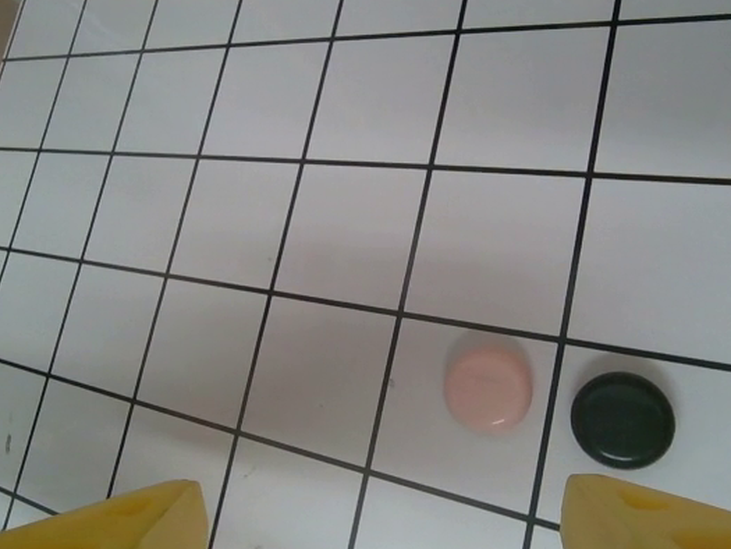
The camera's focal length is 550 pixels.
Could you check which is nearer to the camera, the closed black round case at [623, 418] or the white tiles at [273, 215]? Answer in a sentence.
For the closed black round case at [623, 418] versus the white tiles at [273, 215], closer to the camera is the closed black round case.
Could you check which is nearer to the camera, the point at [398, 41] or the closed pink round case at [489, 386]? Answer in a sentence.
For the point at [398, 41] versus the closed pink round case at [489, 386], closer to the camera is the closed pink round case at [489, 386].
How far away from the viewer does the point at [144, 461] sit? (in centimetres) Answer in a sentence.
In this image, the depth of the point at [144, 461] is roughly 40.0 cm.
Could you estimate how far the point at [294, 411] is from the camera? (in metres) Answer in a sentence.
Along the camera's viewing axis, the point at [294, 411] is 0.363 m out.
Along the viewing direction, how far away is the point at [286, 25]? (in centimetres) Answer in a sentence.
Measured from the camera, the point at [286, 25] is 45.1 cm away.
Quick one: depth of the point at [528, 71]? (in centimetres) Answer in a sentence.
The z-distance from the camera to the point at [528, 71] is 35.9 cm.
